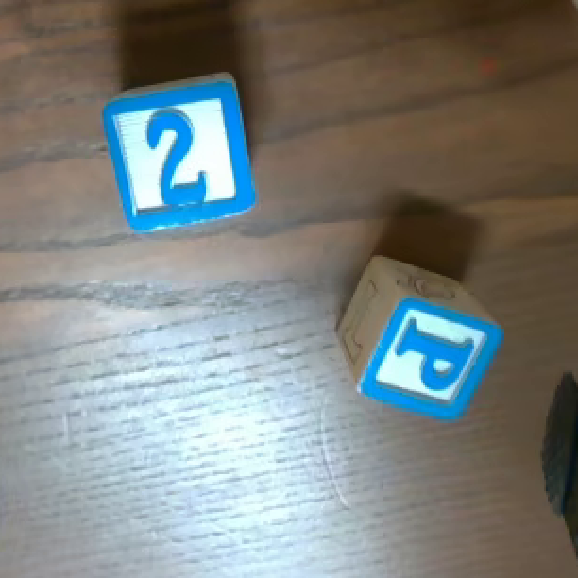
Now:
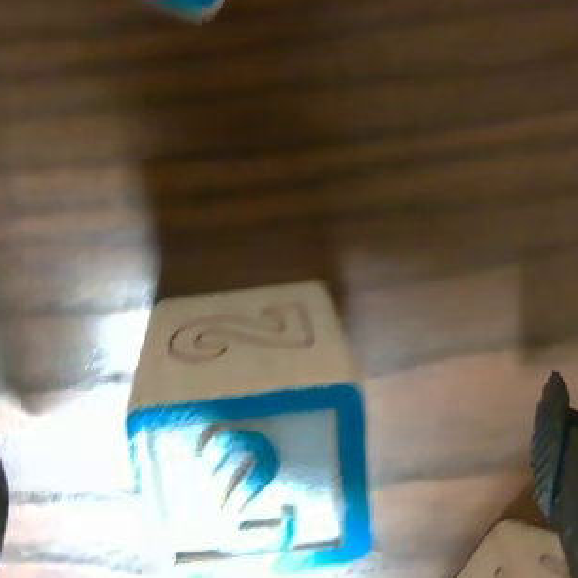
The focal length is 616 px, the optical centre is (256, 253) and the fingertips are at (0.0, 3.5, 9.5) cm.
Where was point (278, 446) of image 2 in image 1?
[192, 125]
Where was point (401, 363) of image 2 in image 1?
[287, 131]
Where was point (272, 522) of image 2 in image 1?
[193, 184]
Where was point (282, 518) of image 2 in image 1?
[199, 181]
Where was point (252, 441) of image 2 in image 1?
[176, 120]
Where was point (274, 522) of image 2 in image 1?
[194, 184]
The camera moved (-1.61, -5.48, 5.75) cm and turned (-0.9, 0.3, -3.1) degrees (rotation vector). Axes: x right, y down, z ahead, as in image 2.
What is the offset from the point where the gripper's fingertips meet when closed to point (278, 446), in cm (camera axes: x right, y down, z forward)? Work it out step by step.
In image 1: (192, 125)
Lens distortion: small
With the camera's turn undone = (192, 125) rotated by (0.9, -0.3, 3.1) degrees = (196, 111)
Parallax in y = 111 - 446 = -335 px
Pixels from centre = 111 - 253 = -142 px
Depth = (focal length · move down - pixels from centre · move ahead) / parallax = (616 · (-5.48) - (-142) · 5.75) / (-335) = (-3375.68 - (-816.5)) / (-335) = -2559.18 / (-335) = 7.6 cm
Right of the camera = (x - centre x) · depth / focal length = (278 - 256) · 7.6 / 616 = 0.3 cm
Down from the camera = (y - centre y) · depth / focal length = (446 - 253) · 7.6 / 616 = 2.4 cm
Offset = (right, down, depth) - fingertips = (0.3, 2.4, 7.6) - (0.0, 3.5, 9.5) = (0.3, -1.1, -1.9) cm
Between the fingers? maybe
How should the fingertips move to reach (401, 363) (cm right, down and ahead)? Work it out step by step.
In image 1: (287, 131)
Lens distortion: small
With the camera's turn undone = (287, 131) rotated by (0.9, -0.3, 3.1) degrees = (291, 123)
Parallax in y = 123 - 363 = -240 px
Pixels from centre = 123 - 253 = -130 px
Depth = (focal length · move down - pixels from centre · move ahead) / parallax = (616 · (-5.48) - (-130) · 5.75) / (-240) = (-3375.68 - (-747.5)) / (-240) = -2628.18 / (-240) = 11.0 cm
Right of the camera = (x - centre x) · depth / focal length = (401 - 256) · 11.0 / 616 = 2.6 cm
Down from the camera = (y - centre y) · depth / focal length = (363 - 253) · 11.0 / 616 = 2.0 cm
Offset = (right, down, depth) - fingertips = (2.6, 2.0, 11.0) - (0.0, 3.5, 9.5) = (2.6, -1.5, 1.5) cm
Between the fingers? no
